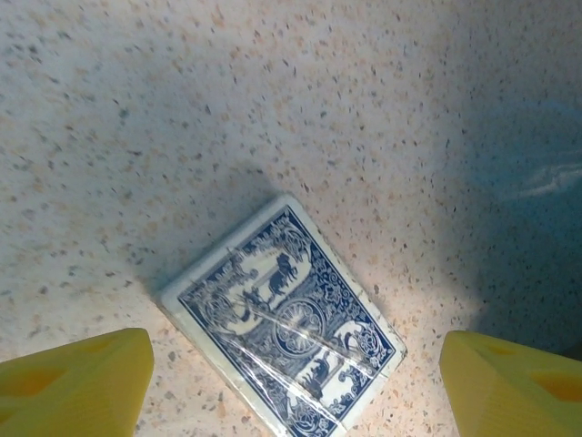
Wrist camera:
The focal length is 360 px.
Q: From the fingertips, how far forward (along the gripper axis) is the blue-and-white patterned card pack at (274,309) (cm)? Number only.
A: 3.6
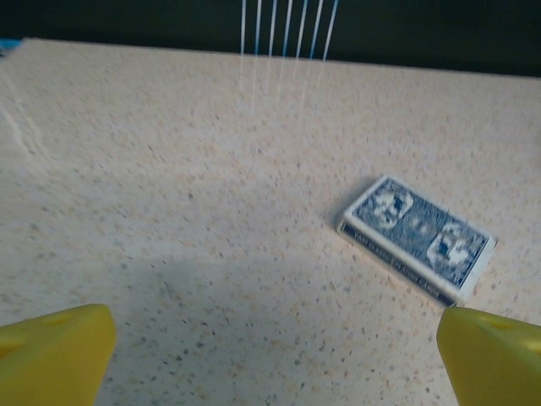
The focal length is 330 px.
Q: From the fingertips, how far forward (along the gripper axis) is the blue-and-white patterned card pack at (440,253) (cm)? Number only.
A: 10.8
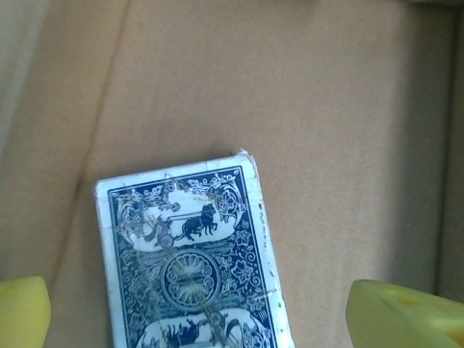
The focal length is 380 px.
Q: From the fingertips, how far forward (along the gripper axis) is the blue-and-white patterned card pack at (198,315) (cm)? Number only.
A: 3.0
